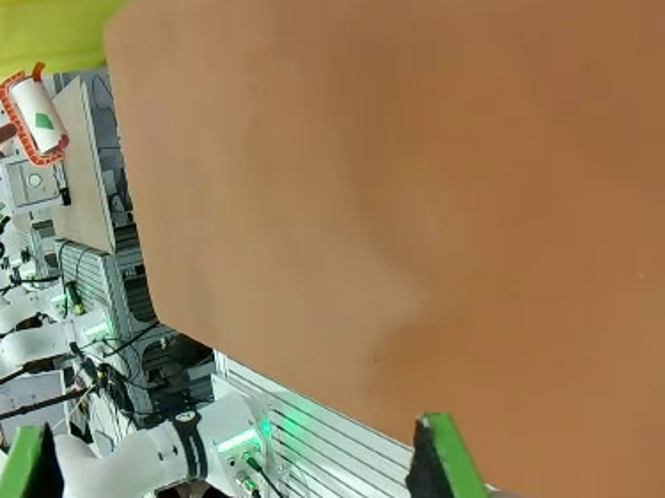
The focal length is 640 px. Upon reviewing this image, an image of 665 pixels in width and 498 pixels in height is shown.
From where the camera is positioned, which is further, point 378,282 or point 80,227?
point 80,227

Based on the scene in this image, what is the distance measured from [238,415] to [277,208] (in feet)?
1.701

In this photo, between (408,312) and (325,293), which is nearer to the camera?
(408,312)

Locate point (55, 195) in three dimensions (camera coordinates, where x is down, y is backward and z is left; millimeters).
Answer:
(-229, -2455, 1125)

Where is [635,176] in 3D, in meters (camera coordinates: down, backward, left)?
(-0.045, -0.360, -0.185)

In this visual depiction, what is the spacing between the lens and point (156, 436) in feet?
3.392

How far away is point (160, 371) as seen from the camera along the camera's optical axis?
86.33 inches

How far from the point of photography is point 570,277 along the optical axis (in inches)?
16.52

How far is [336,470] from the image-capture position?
0.937 metres

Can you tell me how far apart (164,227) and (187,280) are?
0.360 ft

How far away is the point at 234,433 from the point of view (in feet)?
3.584

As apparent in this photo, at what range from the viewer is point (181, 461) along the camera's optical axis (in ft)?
3.386

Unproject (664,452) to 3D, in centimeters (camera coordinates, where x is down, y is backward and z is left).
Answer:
(12.9, -37.2, -22.3)

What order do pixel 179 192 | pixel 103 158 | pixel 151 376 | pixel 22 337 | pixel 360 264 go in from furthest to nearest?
1. pixel 22 337
2. pixel 151 376
3. pixel 103 158
4. pixel 179 192
5. pixel 360 264

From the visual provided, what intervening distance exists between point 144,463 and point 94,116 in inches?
54.74

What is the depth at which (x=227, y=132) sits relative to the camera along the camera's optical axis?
31.66 inches

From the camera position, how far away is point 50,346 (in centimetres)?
254.7

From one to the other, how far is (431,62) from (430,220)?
129 mm

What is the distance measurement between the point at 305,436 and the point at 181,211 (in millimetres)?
413

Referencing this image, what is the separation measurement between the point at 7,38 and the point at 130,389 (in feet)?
4.097

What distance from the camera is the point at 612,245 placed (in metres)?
0.385

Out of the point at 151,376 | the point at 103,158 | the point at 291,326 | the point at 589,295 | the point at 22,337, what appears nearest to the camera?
the point at 589,295

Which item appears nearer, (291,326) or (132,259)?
(291,326)
